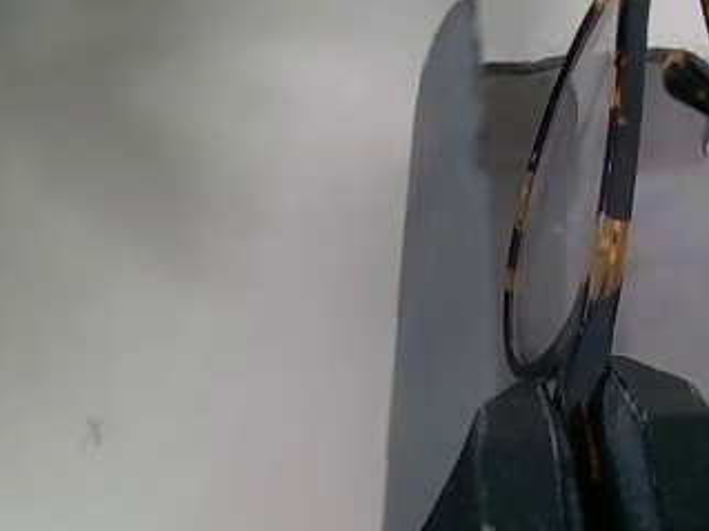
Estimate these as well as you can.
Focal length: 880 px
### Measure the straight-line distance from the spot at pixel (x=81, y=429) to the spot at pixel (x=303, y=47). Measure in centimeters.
roughly 9.7cm

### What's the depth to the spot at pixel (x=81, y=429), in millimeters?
roughly 151mm

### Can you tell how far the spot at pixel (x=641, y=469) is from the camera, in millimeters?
roughly 66mm

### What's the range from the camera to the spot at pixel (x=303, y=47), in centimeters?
roughly 20.2cm

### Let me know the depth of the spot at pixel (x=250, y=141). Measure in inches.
roughly 7.3in

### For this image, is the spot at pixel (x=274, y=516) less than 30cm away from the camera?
yes

